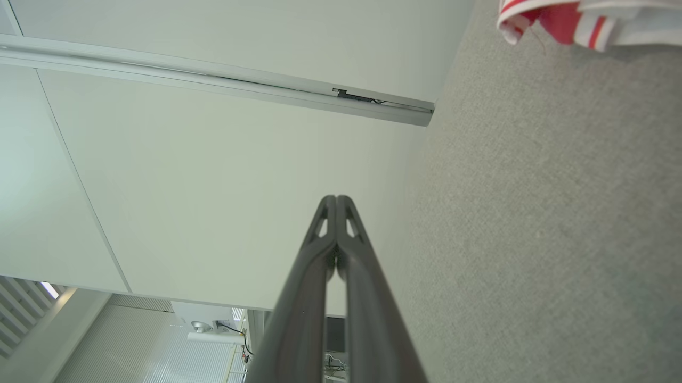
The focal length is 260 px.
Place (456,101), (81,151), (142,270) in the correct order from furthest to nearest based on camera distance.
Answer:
(142,270) > (81,151) > (456,101)

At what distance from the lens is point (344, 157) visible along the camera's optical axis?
2.441 ft

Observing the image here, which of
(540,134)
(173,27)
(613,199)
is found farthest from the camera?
(173,27)

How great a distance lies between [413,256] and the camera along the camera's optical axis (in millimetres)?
354

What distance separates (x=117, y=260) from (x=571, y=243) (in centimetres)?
134.9

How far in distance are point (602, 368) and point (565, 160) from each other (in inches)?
4.37

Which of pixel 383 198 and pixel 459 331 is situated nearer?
pixel 459 331

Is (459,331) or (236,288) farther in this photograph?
(236,288)

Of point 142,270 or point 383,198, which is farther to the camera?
point 142,270

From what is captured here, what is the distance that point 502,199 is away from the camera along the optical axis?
0.199m

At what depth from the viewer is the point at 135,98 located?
66.4 centimetres

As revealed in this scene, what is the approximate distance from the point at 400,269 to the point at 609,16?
0.348 meters

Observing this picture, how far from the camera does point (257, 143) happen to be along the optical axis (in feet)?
2.392

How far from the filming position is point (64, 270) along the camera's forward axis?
1036mm

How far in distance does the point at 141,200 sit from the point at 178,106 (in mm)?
381

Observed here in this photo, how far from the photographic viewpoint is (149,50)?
60.6cm

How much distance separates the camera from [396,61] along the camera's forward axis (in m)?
0.606

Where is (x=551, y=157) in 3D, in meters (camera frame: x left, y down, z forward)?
(-0.135, -0.021, 0.162)

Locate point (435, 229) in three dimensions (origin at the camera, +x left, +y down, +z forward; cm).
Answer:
(-11.0, 4.6, 29.8)

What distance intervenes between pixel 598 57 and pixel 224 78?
69.6 centimetres

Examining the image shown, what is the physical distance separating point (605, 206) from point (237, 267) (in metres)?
1.074

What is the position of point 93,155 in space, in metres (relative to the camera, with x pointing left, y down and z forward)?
(0.733, -0.102, 0.757)

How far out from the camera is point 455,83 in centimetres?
31.7
